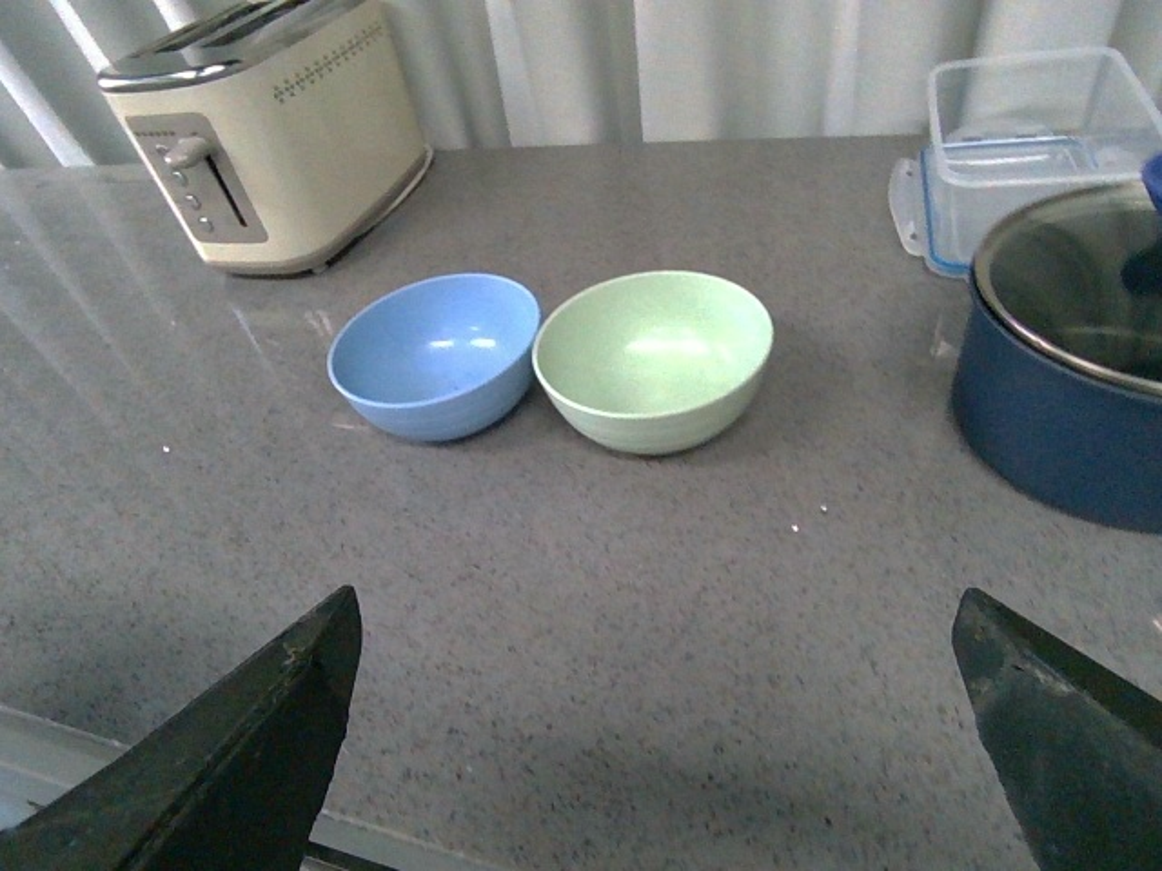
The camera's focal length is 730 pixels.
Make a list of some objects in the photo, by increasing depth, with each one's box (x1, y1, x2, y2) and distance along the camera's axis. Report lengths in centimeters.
1. dark blue pot: [951, 274, 1162, 533], 31.0 cm
2. green bowl: [532, 270, 773, 455], 46.3 cm
3. blue bowl: [327, 274, 541, 441], 49.6 cm
4. beige toaster: [98, 0, 432, 274], 56.9 cm
5. clear plastic container: [890, 47, 1162, 276], 61.2 cm

